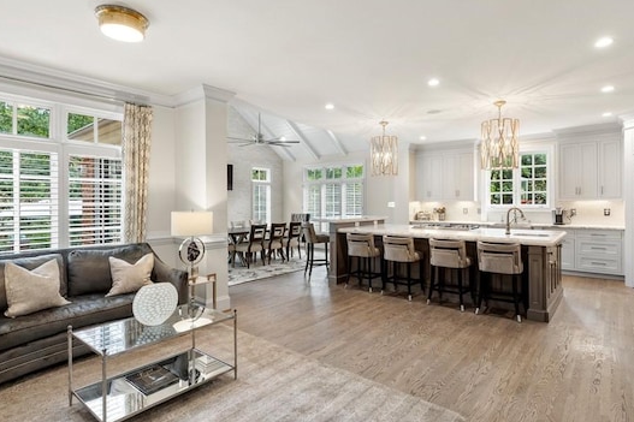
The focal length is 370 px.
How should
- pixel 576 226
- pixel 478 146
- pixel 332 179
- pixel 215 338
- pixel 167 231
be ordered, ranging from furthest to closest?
pixel 332 179, pixel 478 146, pixel 576 226, pixel 167 231, pixel 215 338

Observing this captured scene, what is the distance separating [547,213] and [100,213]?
8.00 metres

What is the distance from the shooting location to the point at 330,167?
36.0ft

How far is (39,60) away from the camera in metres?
3.62

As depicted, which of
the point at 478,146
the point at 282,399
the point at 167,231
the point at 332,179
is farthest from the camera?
the point at 332,179

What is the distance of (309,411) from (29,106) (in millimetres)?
4122

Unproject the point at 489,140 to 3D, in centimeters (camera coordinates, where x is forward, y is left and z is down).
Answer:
(494, -230, -94)

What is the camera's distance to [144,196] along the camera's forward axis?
14.9ft

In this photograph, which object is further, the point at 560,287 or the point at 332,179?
the point at 332,179

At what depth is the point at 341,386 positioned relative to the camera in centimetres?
276

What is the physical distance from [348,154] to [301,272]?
442 centimetres

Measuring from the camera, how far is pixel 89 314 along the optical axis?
10.6 feet

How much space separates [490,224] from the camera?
772 centimetres

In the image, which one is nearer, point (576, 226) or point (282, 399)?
point (282, 399)

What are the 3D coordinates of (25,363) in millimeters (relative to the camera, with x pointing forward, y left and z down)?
(2825, 2258, 1186)

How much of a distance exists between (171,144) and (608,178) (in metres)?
7.49

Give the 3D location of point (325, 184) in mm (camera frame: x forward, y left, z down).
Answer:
(11062, -252, -788)

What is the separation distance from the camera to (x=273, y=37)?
3172 millimetres

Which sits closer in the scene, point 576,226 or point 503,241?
point 503,241

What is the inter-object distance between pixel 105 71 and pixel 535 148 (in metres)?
7.71

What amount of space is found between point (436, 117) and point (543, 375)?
14.0 ft

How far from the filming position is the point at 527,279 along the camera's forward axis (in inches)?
176

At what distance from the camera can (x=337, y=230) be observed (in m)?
6.21
